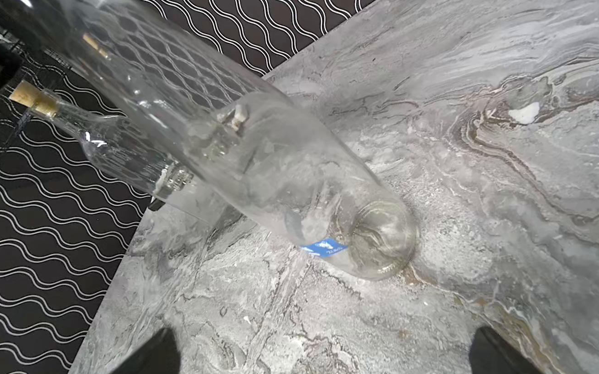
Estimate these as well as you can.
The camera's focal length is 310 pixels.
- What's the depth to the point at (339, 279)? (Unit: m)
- Approximately 0.29 meters
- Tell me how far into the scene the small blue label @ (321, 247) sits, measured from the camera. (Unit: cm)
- Approximately 20 centimeters
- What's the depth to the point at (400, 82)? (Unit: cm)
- Approximately 35 centimeters
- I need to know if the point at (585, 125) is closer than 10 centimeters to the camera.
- No
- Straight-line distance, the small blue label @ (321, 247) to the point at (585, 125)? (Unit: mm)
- Approximately 201 millimeters
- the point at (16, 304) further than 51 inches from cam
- No
